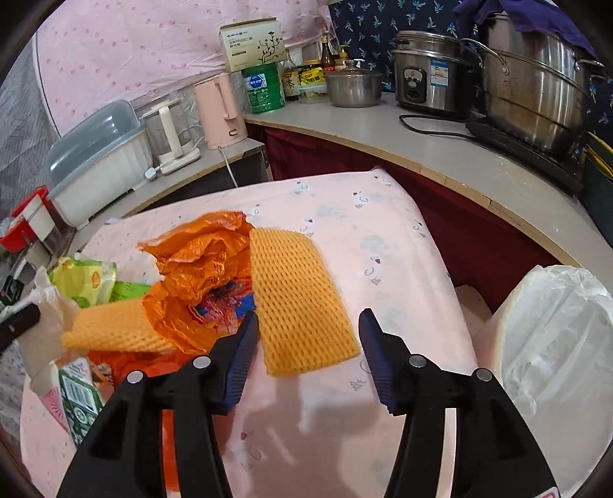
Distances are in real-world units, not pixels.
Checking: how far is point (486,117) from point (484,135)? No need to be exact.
76 millimeters
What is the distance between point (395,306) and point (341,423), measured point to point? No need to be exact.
102 millimeters
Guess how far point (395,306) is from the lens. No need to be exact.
185 millimeters
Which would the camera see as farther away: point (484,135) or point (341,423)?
point (484,135)
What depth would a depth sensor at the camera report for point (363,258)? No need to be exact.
227 millimeters
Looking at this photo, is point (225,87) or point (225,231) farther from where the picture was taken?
point (225,87)
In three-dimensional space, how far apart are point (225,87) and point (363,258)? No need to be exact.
632 millimeters
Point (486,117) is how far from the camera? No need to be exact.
338 millimeters
